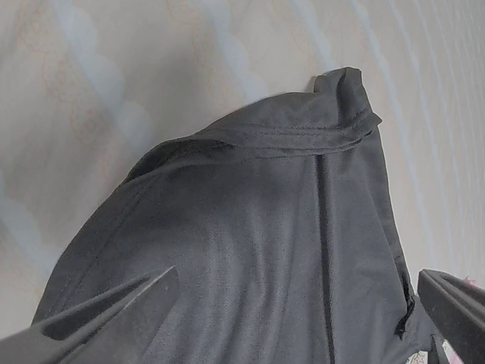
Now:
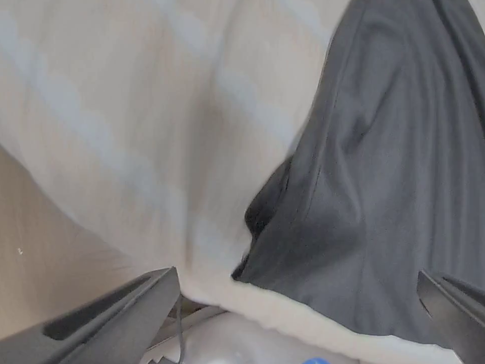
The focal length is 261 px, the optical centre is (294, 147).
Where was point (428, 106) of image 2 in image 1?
[216, 334]
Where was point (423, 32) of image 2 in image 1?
[255, 230]
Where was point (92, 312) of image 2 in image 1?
on the gripper
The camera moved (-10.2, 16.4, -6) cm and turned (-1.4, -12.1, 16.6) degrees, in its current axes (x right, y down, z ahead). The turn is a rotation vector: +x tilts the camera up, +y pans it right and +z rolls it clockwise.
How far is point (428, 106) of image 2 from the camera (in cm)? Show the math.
Match in image 1: (216, 334)
Lens distortion: too large to triangulate
Estimated depth ~ 21.6 cm
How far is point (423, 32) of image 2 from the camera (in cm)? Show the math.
Match in image 1: (255, 230)
Lens distortion: too large to triangulate
Estimated depth ~ 22.9 cm
